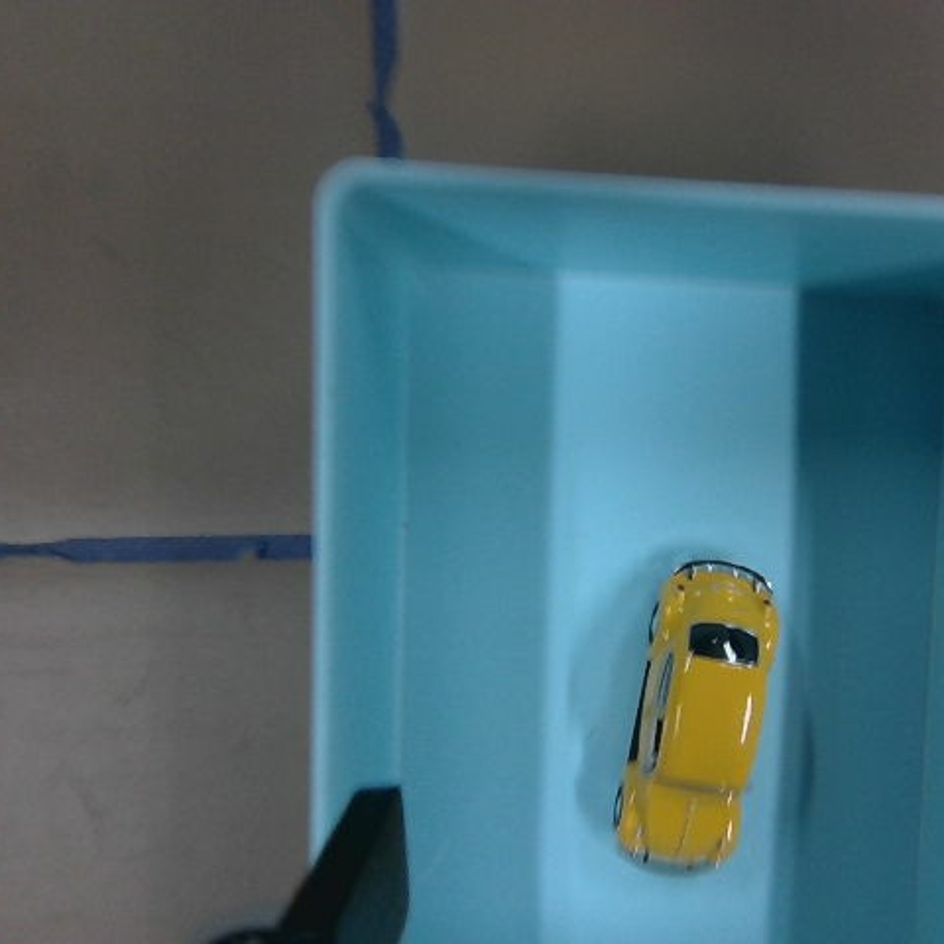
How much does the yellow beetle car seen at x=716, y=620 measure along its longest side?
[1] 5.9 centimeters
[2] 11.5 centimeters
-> 2
